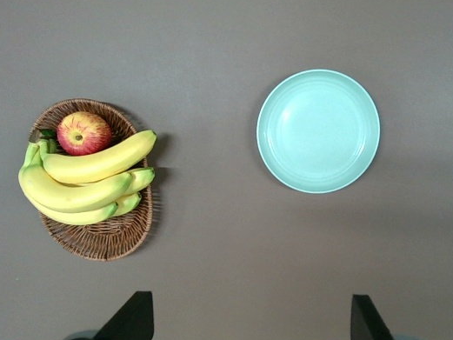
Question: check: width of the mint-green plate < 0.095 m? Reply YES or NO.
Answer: NO

